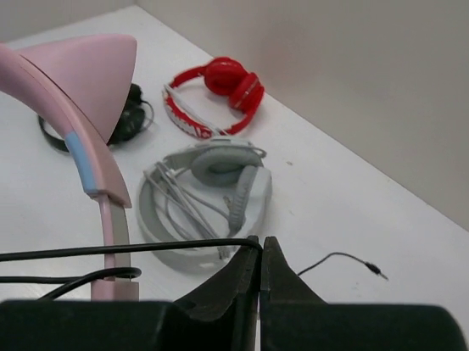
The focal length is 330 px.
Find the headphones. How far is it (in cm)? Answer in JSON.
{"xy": [227, 78], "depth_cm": 66.6}
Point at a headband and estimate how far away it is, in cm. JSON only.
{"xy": [52, 76], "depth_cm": 11.8}
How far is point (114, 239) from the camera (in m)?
0.12
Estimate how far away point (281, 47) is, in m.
0.69
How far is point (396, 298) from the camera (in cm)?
57.0
